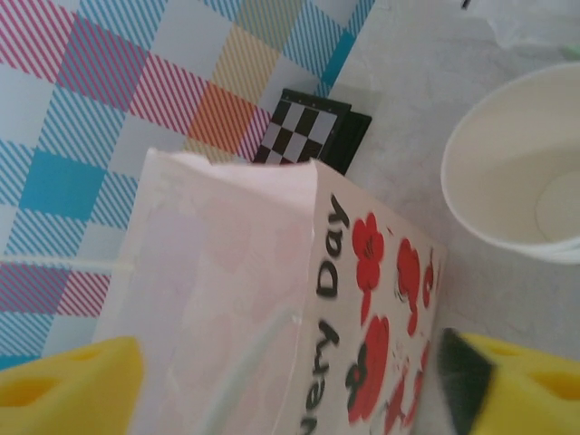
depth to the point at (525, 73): 0.327 m
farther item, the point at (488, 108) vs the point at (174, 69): The point at (174, 69)
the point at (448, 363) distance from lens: 0.088 m
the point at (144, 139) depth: 0.514 m
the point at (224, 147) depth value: 0.578 m
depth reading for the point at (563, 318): 0.265 m
